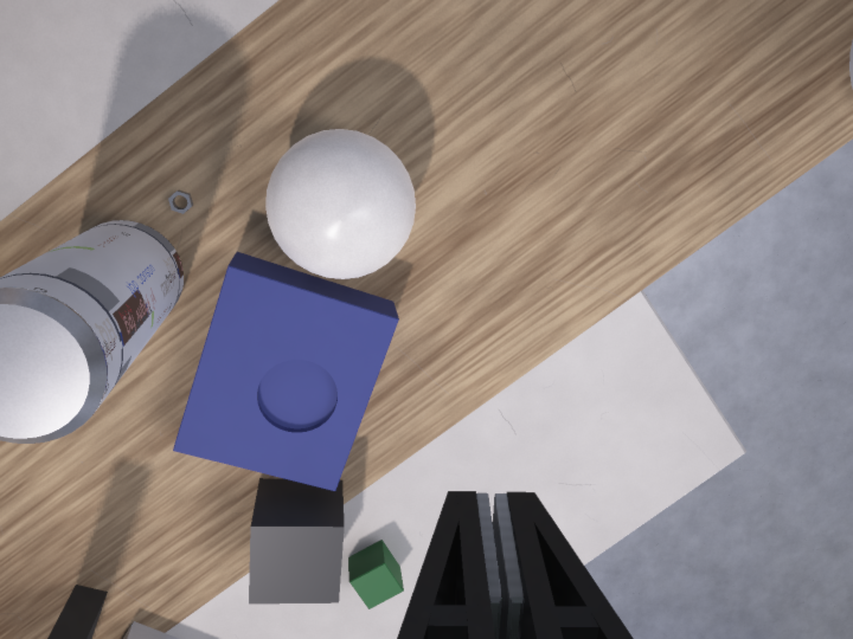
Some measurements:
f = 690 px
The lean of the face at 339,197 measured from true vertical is 77 degrees.
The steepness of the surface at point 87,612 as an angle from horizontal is 90 degrees.
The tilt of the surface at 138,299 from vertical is 0 degrees.
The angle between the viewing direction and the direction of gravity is 19 degrees.
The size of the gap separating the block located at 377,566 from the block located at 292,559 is 0.3 in.
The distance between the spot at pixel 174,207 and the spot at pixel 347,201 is 4.0 in.
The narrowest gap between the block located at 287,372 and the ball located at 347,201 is 0.4 in.
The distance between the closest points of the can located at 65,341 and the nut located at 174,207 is 0.5 in.
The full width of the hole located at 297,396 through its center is 1.5 in.
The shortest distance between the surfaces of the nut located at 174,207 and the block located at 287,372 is 1.2 in.
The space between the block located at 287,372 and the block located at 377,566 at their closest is 2.3 in.
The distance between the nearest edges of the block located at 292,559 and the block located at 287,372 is 0.4 in.
